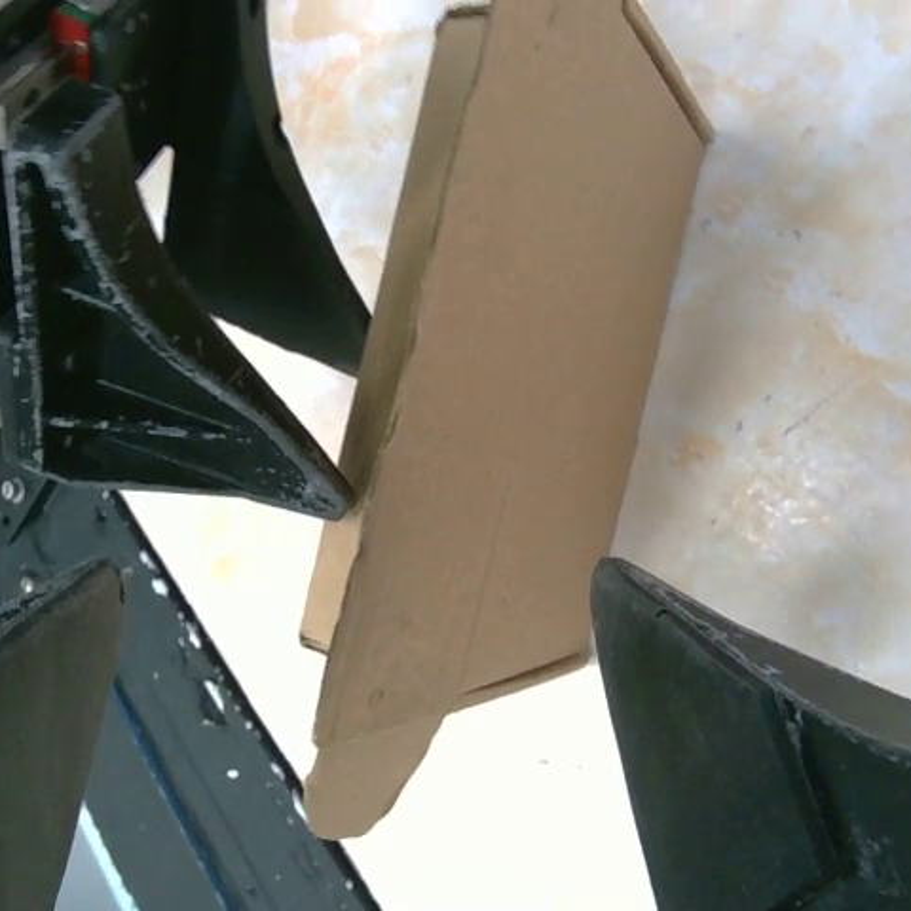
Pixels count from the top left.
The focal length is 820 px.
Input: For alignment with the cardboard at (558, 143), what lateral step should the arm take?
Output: Right: 47 mm
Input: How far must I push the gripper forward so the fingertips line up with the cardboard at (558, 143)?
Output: 100 mm
